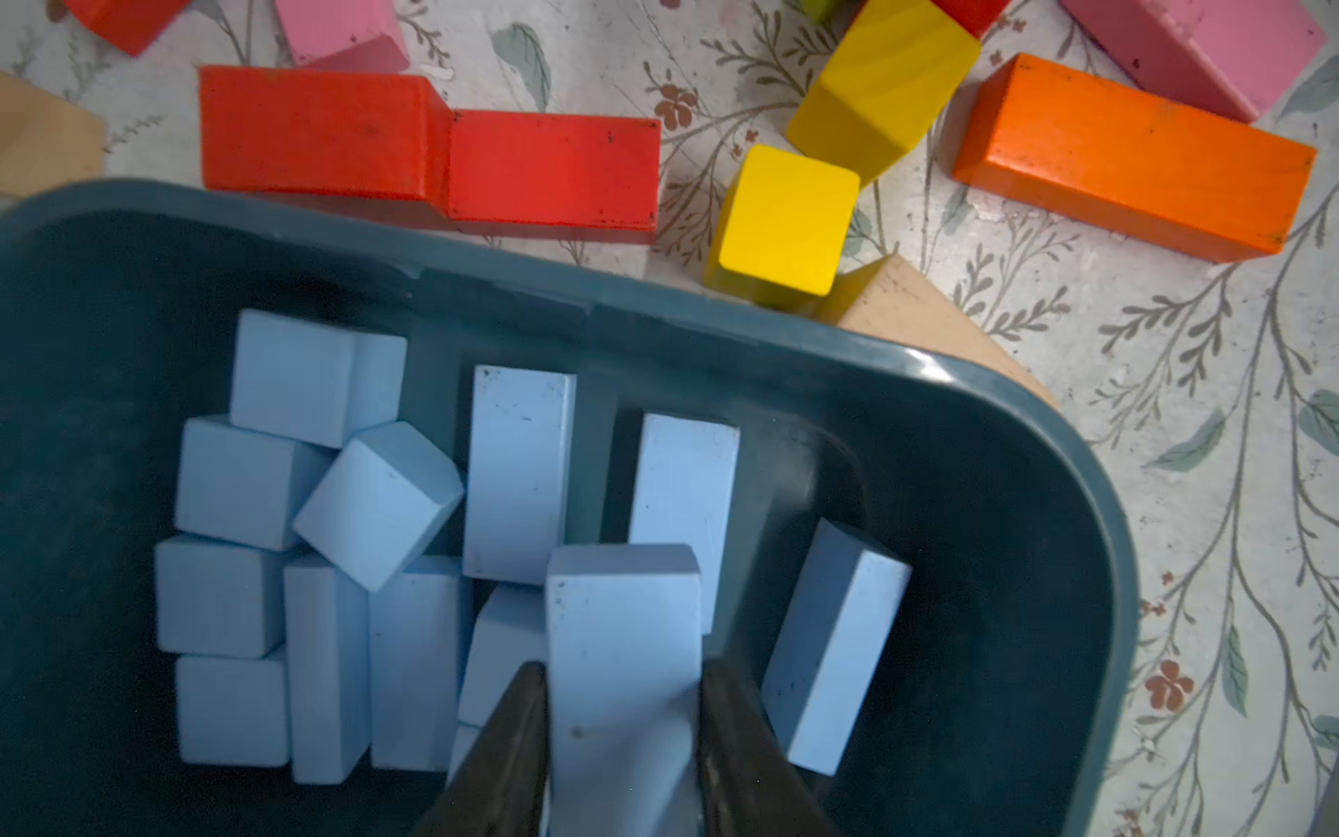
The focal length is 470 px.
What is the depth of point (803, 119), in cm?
13.0
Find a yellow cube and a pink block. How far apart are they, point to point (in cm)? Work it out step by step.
Yellow cube: at (899, 65), depth ≈ 11.5 cm
Pink block: at (346, 36), depth ≈ 12.8 cm
Offset in the image plane ≈ 14.6 cm
Depth offset = 12.8 - 11.5 = 1.3 cm
Total distance = √(offset in the image plane² + depth offset²) = √(14.6² + 1.3²) = 14.7 cm
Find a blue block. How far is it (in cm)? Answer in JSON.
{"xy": [853, 582], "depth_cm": 12.8}
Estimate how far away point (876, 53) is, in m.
0.116
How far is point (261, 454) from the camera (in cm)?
11.9
